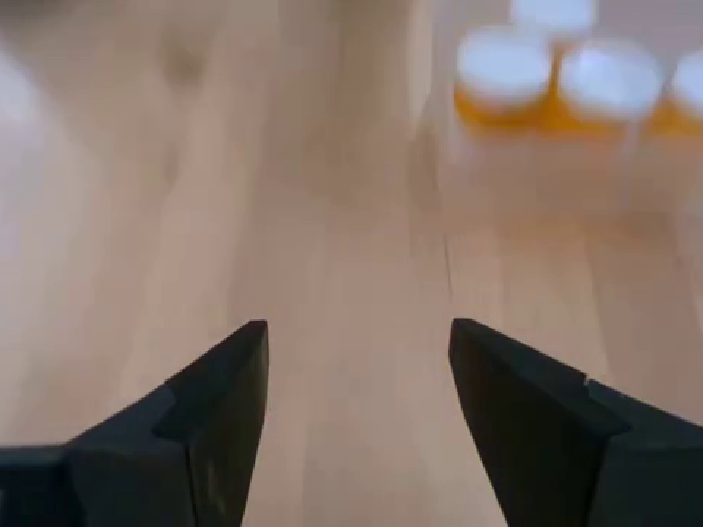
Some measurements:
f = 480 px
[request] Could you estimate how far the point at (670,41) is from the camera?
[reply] 0.358 m
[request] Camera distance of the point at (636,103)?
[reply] 0.242 m
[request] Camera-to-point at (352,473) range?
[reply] 0.208 m
